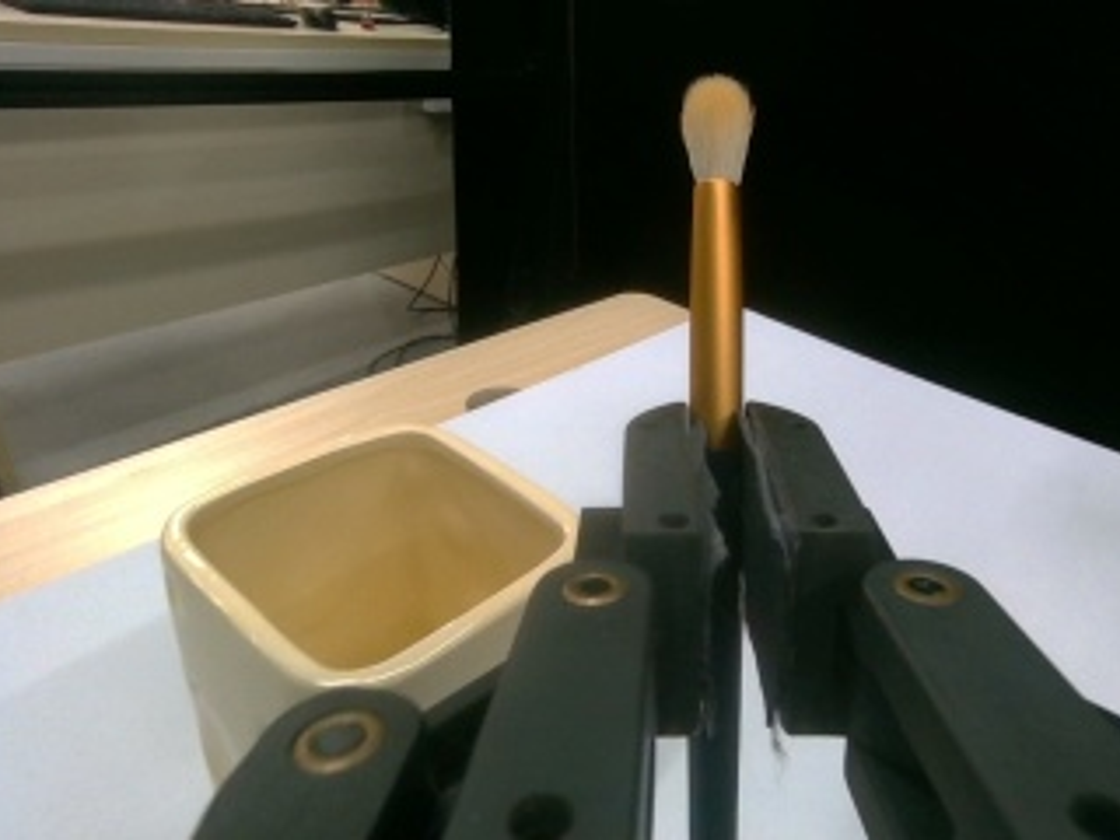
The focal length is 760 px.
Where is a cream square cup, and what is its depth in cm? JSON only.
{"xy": [358, 561], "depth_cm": 23.2}
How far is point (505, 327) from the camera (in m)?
1.541
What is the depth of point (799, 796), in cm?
25.9
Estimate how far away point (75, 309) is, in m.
1.232
